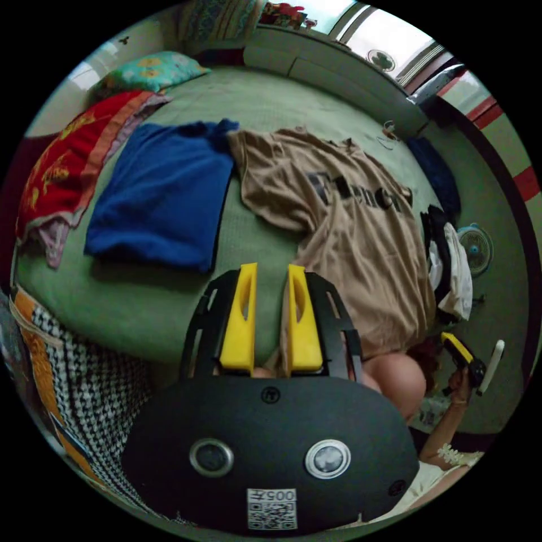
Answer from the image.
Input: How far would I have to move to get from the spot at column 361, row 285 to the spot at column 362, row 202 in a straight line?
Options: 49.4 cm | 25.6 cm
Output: 25.6 cm
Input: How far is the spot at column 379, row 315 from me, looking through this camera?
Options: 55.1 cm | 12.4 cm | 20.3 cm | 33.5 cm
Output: 33.5 cm
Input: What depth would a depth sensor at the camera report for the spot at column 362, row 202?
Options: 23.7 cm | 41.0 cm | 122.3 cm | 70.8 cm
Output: 41.0 cm
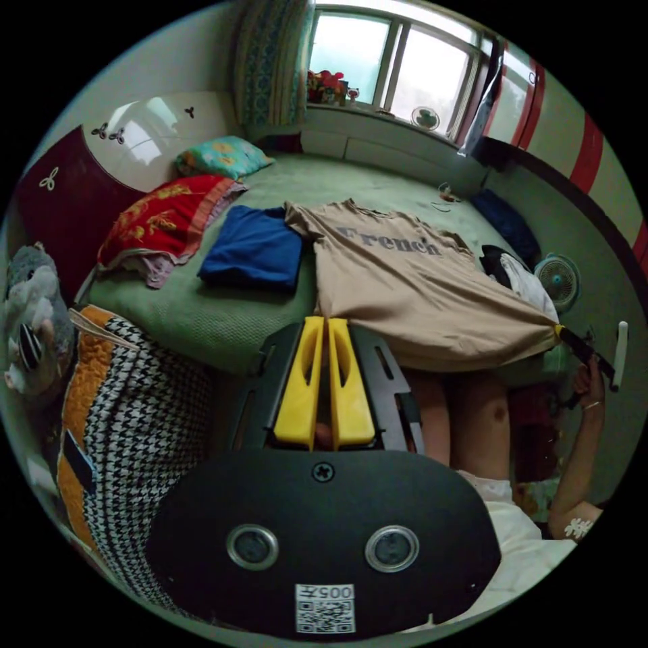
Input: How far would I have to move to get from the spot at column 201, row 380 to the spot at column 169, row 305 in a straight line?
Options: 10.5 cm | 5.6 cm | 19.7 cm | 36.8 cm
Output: 36.8 cm
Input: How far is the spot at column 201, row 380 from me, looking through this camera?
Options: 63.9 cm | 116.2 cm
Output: 63.9 cm
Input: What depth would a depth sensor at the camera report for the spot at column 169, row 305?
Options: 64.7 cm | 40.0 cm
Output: 40.0 cm
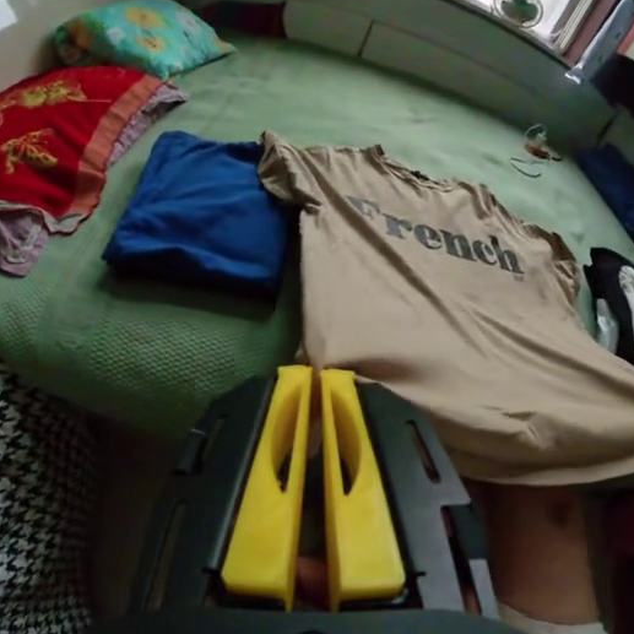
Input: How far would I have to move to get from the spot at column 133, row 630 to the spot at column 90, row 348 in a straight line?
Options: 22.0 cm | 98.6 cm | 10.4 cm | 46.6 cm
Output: 46.6 cm
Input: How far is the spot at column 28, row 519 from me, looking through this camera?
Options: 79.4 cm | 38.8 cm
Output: 38.8 cm
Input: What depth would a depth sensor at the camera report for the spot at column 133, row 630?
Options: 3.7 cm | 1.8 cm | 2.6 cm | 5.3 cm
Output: 3.7 cm
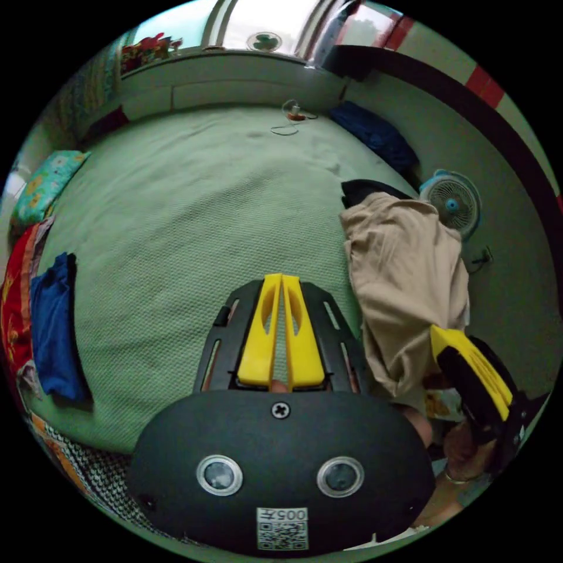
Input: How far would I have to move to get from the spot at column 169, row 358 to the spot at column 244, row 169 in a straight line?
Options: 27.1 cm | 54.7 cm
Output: 54.7 cm
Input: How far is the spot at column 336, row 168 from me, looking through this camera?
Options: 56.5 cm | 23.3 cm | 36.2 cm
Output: 56.5 cm
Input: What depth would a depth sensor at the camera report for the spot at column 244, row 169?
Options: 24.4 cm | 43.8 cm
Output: 43.8 cm
